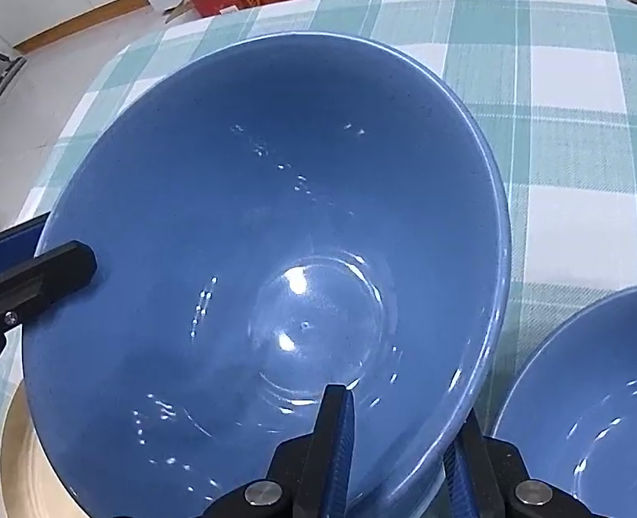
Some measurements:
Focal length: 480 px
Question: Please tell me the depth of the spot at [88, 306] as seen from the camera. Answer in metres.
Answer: 0.171

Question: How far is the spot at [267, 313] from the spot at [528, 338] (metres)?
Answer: 0.156

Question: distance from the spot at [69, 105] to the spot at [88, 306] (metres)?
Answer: 1.749

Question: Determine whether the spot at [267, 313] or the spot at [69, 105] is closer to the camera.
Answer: spot at [267, 313]

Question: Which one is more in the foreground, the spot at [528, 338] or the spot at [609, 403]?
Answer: spot at [609, 403]

